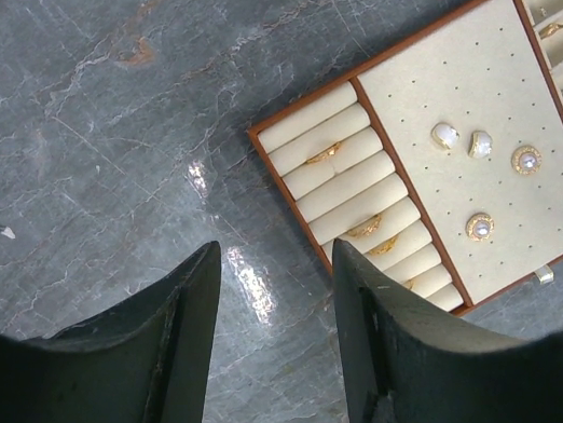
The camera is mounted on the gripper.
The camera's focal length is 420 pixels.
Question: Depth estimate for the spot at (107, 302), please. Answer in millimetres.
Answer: around 254 mm

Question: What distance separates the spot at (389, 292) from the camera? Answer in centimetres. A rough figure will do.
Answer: around 10 cm

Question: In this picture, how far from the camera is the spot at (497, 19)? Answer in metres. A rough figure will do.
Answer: around 0.21 m

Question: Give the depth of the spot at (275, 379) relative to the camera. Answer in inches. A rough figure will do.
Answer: around 11 in

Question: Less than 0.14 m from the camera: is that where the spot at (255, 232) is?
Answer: no

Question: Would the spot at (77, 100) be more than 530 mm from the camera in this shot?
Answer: no

